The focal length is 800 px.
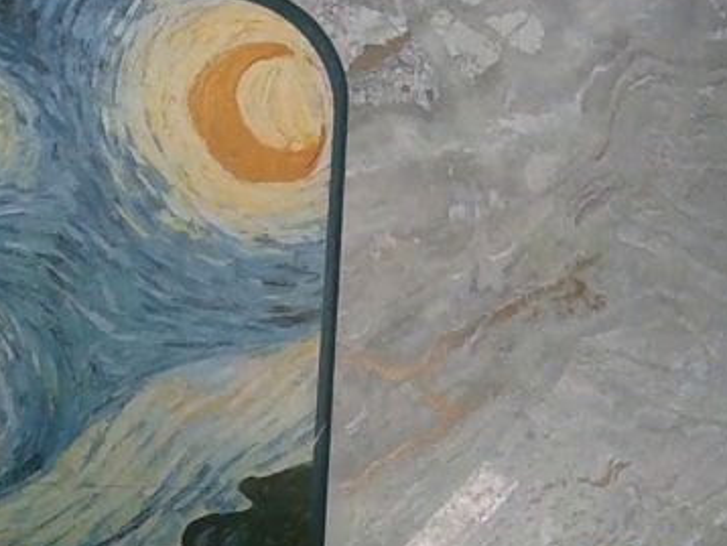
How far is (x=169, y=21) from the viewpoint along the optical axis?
10.5cm

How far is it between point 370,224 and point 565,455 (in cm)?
7.8

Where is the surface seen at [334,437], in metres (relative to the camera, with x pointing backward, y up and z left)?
(-0.185, -0.038, 0.007)

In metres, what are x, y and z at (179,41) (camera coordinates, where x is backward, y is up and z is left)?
(-0.105, 0.031, 0.024)

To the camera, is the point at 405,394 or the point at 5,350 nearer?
the point at 5,350

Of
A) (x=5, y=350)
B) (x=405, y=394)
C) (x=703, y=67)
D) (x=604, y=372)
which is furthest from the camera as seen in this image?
(x=703, y=67)

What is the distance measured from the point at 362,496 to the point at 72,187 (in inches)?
4.48

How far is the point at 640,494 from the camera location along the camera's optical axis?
8.47 inches

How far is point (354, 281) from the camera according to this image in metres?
0.192

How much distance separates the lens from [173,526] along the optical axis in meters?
0.098

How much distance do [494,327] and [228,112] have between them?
0.116m

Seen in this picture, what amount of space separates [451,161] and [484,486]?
0.082m

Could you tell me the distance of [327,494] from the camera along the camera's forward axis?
0.599ft

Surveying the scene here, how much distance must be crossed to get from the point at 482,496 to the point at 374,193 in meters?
0.079

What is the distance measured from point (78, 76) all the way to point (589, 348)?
15.6 centimetres

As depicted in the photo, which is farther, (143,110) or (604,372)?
(604,372)

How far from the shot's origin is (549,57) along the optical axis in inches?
8.72

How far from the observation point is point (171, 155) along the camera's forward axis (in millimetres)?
103

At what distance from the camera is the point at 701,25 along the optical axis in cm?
24.4

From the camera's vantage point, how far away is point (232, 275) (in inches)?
4.13

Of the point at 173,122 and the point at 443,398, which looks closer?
the point at 173,122

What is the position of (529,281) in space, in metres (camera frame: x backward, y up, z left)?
(-0.210, -0.002, -0.042)

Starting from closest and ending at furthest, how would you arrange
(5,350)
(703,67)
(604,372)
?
1. (5,350)
2. (604,372)
3. (703,67)
